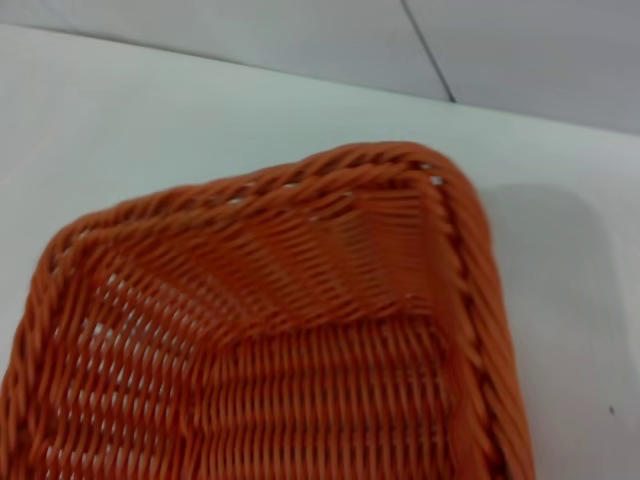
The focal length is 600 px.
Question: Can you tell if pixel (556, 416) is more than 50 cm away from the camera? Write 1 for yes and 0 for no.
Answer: 0

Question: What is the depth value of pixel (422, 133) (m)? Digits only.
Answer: 0.326

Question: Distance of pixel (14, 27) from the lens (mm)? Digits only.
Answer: 638

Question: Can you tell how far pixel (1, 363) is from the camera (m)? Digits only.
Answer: 0.397

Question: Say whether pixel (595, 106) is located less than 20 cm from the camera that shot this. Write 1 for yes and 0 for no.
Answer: 0

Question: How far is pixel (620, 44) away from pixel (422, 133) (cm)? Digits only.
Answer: 12.0

